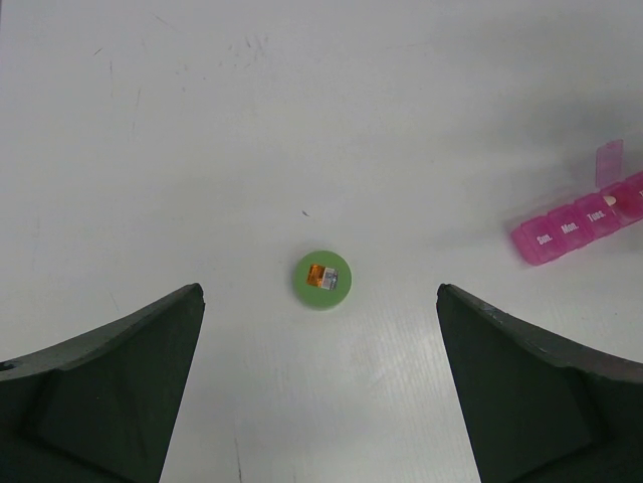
In this image, the depth of pixel (2,325) is roughly 13 inches.
From the lens, the green bottle cap at (324,281) is about 13 inches away.
Seen from the camera, pixel (16,268) lies further off than pixel (196,294) by about 8 inches.
The range from the camera to pixel (508,183) is 15 inches.
Of the two, pixel (28,424) and pixel (116,233), the farther is pixel (116,233).
From where the picture was taken, pixel (137,278) is about 14 inches away.
The real-world distance between the green bottle cap at (324,281) and pixel (508,183) is approximately 8 inches.
Pixel (137,278) lies at a distance from pixel (2,325) of about 5 inches.
